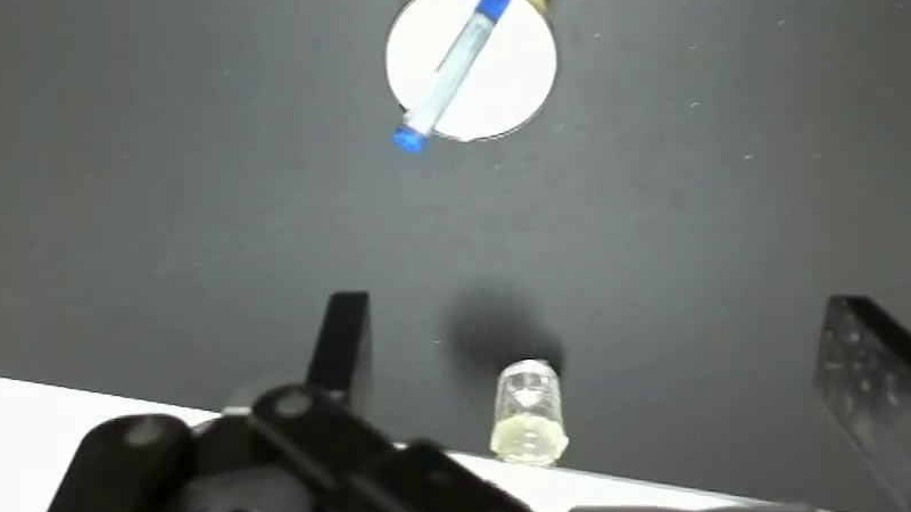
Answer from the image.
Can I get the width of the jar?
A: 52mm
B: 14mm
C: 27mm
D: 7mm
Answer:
A
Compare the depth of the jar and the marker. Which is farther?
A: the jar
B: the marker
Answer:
A
